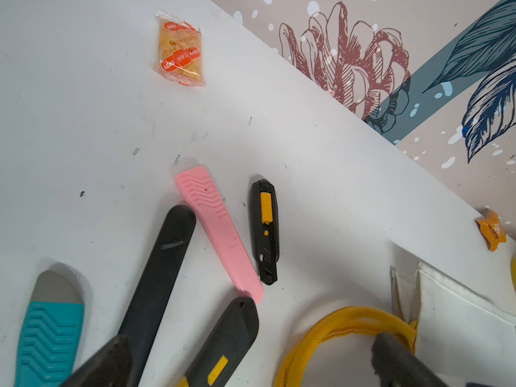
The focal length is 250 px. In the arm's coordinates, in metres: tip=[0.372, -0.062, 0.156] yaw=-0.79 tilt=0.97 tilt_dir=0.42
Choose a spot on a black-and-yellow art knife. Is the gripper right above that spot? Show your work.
Black-and-yellow art knife: at (218, 356)
Spot straight below the gripper: (170, 331)
Offset right in the image: about 0.035 m
Offset up in the image: about -0.017 m
Image right, in the arm's axes = (cos(yaw), sin(yaw)) = (cos(-0.79), sin(-0.79)) = (0.704, -0.710)
Image up, in the arm's axes = (-sin(yaw), cos(yaw)) = (0.710, 0.704)
Move = offset right * image right + offset up * image up = 0.035 * (0.704, -0.710) + (-0.017) * (0.710, 0.704) = (0.013, -0.037) m
New position = tip + move = (0.372, -0.062) + (0.013, -0.037) = (0.385, -0.099) m
Distance to move = sqrt(0.013^2 + (-0.037)^2) = 0.039 m
Lined up (within 0.02 m)? 0.039 >= 0.02, so no
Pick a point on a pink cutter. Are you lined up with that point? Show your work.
Pink cutter: at (218, 225)
Spot straight below the gripper: (170, 331)
Offset right in the image: about 0.033 m
Offset up in the image: about 0.089 m
Image right, in the arm's axes = (cos(yaw), sin(yaw)) = (cos(-0.79), sin(-0.79)) = (0.704, -0.710)
Image up, in the arm's axes = (-sin(yaw), cos(yaw)) = (0.710, 0.704)
Move = offset right * image right + offset up * image up = 0.033 * (0.704, -0.710) + 0.089 * (0.710, 0.704) = (0.086, 0.039) m
New position = tip + move = (0.372, -0.062) + (0.086, 0.039) = (0.458, -0.023) m
Distance to move = sqrt(0.086^2 + 0.039^2) = 0.094 m
Lined up (within 0.02 m)? 0.094 >= 0.02, so no
